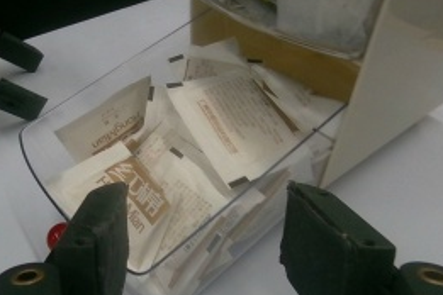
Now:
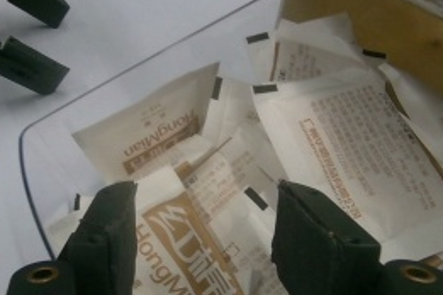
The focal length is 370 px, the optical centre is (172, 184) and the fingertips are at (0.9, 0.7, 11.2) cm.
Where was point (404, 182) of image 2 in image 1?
[263, 129]
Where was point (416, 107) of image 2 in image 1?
[279, 89]
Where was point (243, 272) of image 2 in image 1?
[169, 194]
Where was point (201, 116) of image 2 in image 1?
[143, 114]
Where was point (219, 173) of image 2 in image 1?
[155, 145]
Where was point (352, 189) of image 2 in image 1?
[232, 137]
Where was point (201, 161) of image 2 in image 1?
[143, 139]
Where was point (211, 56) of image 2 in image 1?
[145, 72]
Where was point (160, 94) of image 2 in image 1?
[112, 100]
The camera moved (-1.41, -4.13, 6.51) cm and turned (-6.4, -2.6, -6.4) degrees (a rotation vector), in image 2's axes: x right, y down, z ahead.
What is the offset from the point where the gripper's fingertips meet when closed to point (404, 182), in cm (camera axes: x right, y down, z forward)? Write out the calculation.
In image 1: (263, 129)
Lens distortion: small
With the camera's turn undone = (263, 129) rotated by (6.4, 2.6, 6.4) degrees = (291, 97)
Parallax in x = 291 − 404 = -113 px
Pixels from centre = 291 − 172 = 119 px
Depth = (focal length × move right − pixels from centre × move ahead) / parallax = (370 × (-1.41) − 119 × 6.51) / (-113) = (-521.7 − 774.69) / (-113) = -1296.39 / (-113) = 11.5 cm
Right of the camera = (x − centre x) × depth / focal length = (404 − 172) × 11.5 / 370 = 7.2 cm
Down from the camera = (y − centre y) × depth / focal length = (182 − 184) × 11.5 / 370 = -0.1 cm
From the fingertips = (right, down, depth) − fingertips = (7.2, -0.1, 11.5) − (0.9, 0.7, 11.2) = (6.3, -0.8, 0.3) cm
If I closed now, would that point be between the fingertips? no
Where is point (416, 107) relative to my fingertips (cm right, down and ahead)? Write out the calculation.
In image 1: (279, 89)
Lens distortion: small
With the camera's turn undone = (279, 89) rotated by (6.4, 2.6, 6.4) degrees = (314, 56)
Parallax in x = 314 − 416 = -102 px
Pixels from centre = 314 − 172 = 142 px
Depth = (focal length × move right − pixels from centre × move ahead) / parallax = (370 × (-1.41) − 142 × 6.51) / (-102) = (-521.7 − 924.42) / (-102) = -1446.12 / (-102) = 14.2 cm
Right of the camera = (x − centre x) × depth / focal length = (416 − 172) × 14.2 / 370 = 9.4 cm
Down from the camera = (y − centre y) × depth / focal length = (107 − 184) × 14.2 / 370 = -3.0 cm
From the fingertips = (right, down, depth) − fingertips = (9.4, -3.0, 14.2) − (0.9, 0.7, 11.2) = (8.5, -3.7, 3.0) cm
If I closed now, would that point be between the fingertips? no
